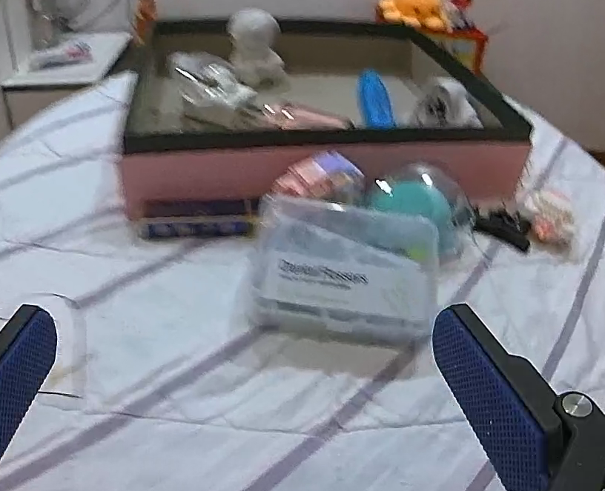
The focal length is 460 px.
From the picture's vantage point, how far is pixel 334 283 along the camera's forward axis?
20.6cm

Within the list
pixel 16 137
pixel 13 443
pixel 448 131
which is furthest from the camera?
pixel 16 137

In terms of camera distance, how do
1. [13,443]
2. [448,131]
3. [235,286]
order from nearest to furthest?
[13,443] < [235,286] < [448,131]

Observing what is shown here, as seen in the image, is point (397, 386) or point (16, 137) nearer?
point (397, 386)

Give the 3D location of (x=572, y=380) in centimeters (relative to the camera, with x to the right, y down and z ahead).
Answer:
(14.5, 7.6, 20.6)

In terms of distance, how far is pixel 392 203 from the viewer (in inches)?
10.36

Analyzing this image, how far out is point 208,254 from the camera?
0.831ft

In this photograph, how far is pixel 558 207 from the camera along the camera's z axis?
0.912 ft

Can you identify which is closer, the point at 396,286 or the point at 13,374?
the point at 13,374

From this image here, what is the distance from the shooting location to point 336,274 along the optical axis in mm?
208

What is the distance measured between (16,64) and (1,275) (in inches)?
46.89

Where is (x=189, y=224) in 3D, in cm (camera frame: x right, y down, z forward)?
(-6.5, -1.2, 25.7)

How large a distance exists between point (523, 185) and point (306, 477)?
28.0 centimetres

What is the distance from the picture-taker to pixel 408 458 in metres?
0.177

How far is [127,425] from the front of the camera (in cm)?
17.2

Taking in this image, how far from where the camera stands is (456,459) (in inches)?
6.97

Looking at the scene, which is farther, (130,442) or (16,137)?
(16,137)

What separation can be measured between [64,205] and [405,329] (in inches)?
8.60

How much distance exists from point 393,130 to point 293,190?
3.02 inches

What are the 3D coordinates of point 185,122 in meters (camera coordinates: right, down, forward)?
(-0.095, -0.100, 0.354)

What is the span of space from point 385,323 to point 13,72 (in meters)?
1.295

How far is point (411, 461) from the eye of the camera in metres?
0.176

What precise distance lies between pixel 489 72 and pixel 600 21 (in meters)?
0.576
